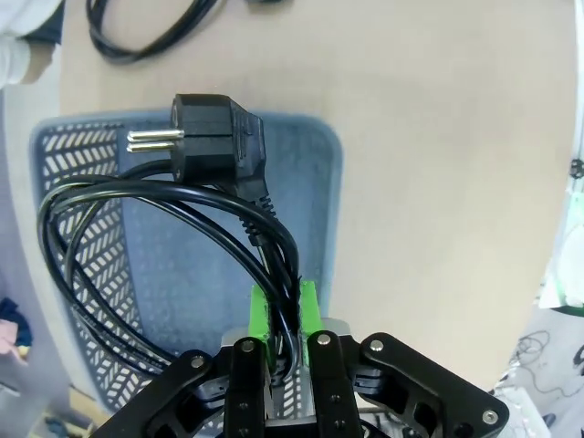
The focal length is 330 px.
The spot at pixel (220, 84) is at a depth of 29 centimetres.
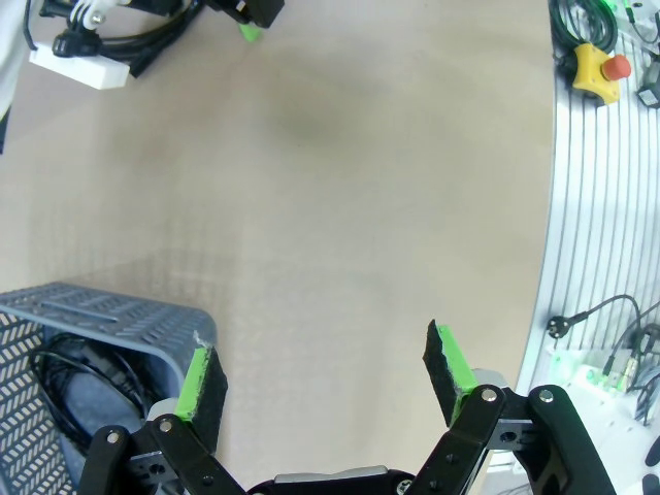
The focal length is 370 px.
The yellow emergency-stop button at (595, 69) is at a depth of 41 centimetres.
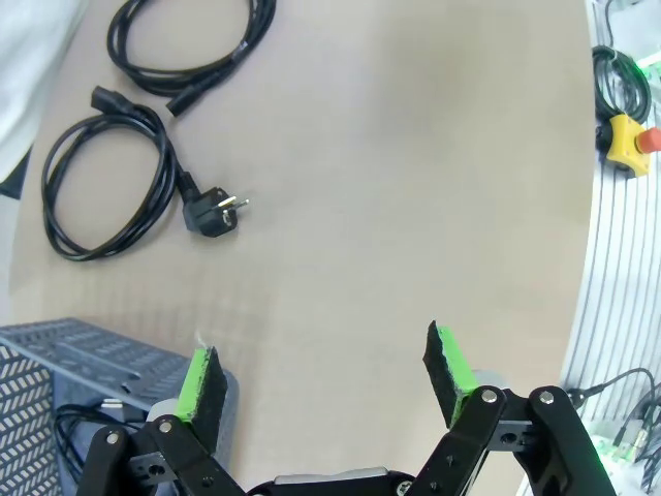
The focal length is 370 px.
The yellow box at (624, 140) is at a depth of 42 centimetres.
